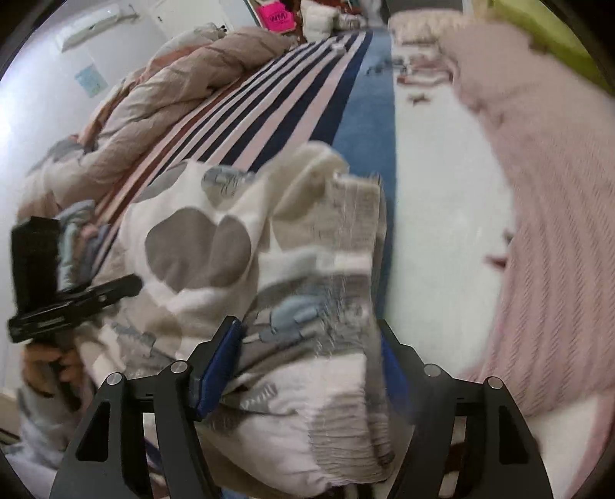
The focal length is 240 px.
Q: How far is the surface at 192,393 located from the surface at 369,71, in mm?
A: Straight line: 514 millimetres.
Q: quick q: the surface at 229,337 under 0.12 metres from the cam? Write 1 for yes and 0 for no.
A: 1
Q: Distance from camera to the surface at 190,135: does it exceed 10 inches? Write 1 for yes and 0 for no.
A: 1
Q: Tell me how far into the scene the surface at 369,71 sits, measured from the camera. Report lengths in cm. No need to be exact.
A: Roughly 33 centimetres.
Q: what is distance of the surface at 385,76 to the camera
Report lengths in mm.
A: About 296 millimetres from the camera.
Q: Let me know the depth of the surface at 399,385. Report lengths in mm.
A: Maybe 68 millimetres.
